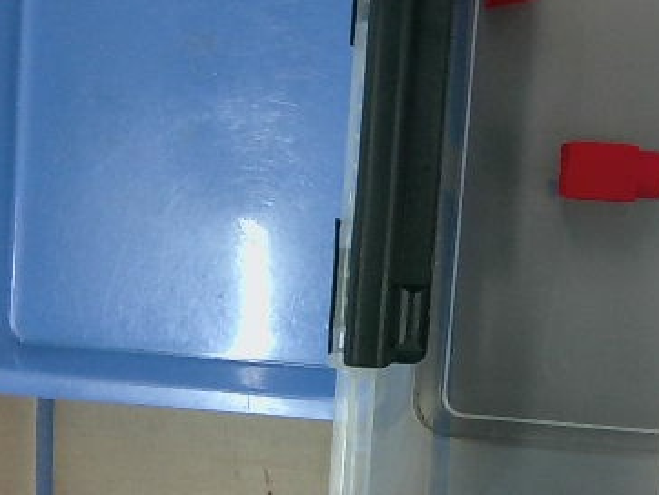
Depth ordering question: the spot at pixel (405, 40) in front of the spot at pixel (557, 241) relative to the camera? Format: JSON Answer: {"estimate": true}
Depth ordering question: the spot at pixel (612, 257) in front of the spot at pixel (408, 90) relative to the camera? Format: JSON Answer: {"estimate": false}
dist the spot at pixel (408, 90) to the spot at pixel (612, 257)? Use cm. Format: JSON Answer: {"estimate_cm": 22.0}
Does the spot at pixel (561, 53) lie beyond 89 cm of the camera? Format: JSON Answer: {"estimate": false}
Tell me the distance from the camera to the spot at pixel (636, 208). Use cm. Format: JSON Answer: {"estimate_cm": 47.1}
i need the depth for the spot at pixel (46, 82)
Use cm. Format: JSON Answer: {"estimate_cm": 51.3}
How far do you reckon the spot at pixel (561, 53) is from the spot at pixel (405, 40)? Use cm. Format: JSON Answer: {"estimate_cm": 19.1}
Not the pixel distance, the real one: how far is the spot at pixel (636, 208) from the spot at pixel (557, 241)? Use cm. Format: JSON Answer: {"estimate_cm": 4.9}
